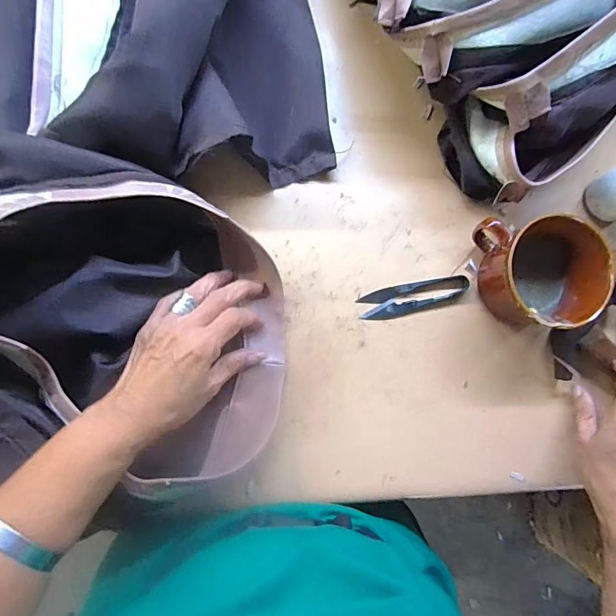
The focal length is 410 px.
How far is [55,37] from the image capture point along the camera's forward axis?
1.000ft

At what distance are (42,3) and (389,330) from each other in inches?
13.89

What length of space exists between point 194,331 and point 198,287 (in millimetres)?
41

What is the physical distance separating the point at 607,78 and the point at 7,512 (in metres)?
0.50

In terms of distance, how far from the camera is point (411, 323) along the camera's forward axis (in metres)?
0.36

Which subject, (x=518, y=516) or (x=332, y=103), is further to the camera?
(x=518, y=516)

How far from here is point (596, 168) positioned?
0.39 m

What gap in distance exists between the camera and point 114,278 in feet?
1.03

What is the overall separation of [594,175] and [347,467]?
358 mm

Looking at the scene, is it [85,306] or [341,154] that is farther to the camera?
[341,154]

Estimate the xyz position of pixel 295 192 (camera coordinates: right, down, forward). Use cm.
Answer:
(-1.0, -10.1, 36.5)

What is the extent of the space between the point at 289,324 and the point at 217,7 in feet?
0.81

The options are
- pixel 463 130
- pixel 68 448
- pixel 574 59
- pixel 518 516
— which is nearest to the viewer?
pixel 68 448

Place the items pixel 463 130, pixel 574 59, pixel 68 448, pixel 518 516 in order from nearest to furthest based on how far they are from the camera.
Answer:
pixel 68 448
pixel 574 59
pixel 463 130
pixel 518 516

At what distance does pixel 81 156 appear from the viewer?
11.64 inches

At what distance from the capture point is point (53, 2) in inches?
11.98

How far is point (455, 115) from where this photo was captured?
0.35 m

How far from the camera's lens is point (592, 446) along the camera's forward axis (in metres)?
0.32

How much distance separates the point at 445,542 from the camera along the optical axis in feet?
3.54

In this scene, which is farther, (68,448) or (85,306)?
(85,306)

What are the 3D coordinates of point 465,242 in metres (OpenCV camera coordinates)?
(0.144, -0.058, 0.371)

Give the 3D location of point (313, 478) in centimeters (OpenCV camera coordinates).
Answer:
(0.6, 14.5, 34.2)

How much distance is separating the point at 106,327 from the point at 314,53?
287mm
